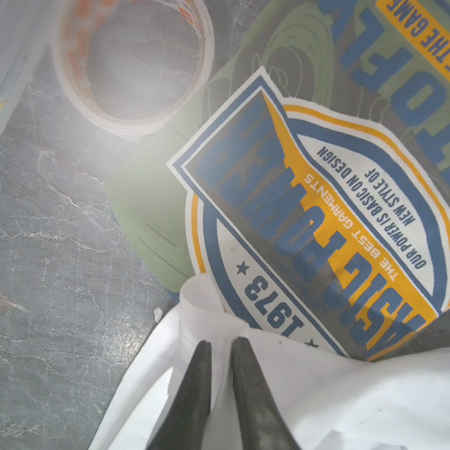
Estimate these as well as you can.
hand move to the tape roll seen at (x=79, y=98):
left: 8 cm / up: 8 cm / forward: 9 cm
